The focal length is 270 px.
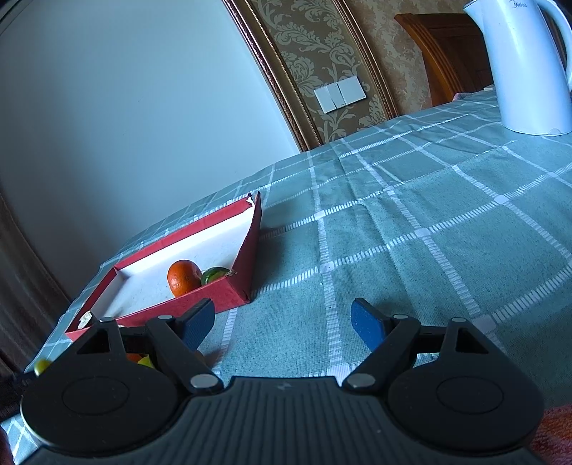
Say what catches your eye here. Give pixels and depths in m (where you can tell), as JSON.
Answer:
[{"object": "white kettle", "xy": [526, 68]}, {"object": "orange", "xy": [184, 277], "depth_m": 0.260}, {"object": "tray", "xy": [229, 297], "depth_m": 0.231}]

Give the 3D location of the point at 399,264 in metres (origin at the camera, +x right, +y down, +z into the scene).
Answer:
(0.090, 0.019, 0.191)

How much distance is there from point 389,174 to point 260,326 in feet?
0.856

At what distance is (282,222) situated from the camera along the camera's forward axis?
35.3cm

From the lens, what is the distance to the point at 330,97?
31.76 inches

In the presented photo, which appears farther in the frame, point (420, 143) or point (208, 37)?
point (208, 37)

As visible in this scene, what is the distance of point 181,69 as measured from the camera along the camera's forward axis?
749 millimetres

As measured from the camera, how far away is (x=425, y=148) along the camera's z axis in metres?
0.352

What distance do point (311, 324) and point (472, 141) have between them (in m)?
0.356

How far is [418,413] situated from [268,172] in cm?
62.8

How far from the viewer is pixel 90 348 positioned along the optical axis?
65mm

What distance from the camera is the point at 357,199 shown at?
312mm

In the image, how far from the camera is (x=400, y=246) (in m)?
0.207

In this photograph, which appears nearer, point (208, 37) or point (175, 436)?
point (175, 436)

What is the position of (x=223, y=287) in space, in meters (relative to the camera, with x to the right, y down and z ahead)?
(-0.052, 0.042, 0.225)

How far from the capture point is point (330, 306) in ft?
0.617

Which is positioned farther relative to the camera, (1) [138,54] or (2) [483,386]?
(1) [138,54]

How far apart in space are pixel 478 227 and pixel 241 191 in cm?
50.5
